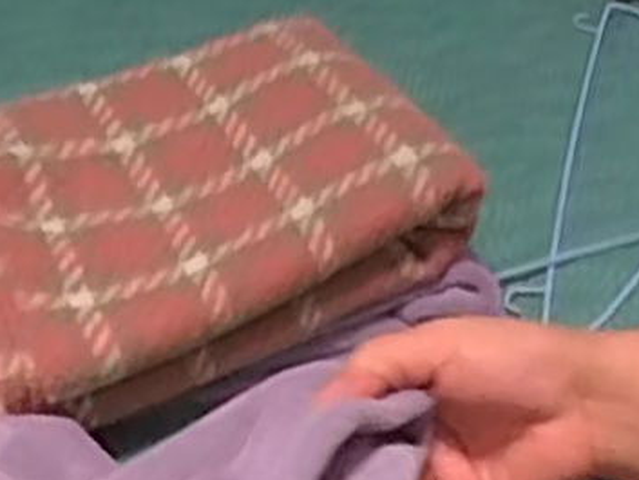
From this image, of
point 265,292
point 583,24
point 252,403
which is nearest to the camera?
point 252,403

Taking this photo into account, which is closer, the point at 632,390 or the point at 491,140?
the point at 632,390

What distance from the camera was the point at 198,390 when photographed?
690mm

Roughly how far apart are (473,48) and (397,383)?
664mm

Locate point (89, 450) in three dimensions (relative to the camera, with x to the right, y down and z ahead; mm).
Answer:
(-122, 111, 631)

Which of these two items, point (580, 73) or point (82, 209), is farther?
point (580, 73)

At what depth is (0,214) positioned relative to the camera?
2.303 ft

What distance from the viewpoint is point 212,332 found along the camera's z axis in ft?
2.20

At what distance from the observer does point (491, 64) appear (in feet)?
3.32

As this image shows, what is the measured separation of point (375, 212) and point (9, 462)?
9.34 inches

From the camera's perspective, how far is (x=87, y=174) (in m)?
0.76

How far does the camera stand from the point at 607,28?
39.35 inches

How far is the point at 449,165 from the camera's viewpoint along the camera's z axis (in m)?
0.69

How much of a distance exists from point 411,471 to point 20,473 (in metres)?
0.28

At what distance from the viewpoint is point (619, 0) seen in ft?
3.44

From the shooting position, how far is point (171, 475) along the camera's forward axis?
46.3 centimetres

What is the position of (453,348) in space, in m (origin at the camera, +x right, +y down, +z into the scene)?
(0.049, 0.039, 0.420)

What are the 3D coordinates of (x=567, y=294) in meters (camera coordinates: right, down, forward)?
(0.163, 0.036, 0.755)

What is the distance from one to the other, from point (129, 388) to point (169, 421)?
0.173 ft

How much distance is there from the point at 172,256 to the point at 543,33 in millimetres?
477

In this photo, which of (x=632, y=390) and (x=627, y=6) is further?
(x=627, y=6)

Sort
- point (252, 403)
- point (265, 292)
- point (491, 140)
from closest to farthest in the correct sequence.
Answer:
point (252, 403)
point (265, 292)
point (491, 140)

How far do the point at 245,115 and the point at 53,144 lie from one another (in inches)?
4.91
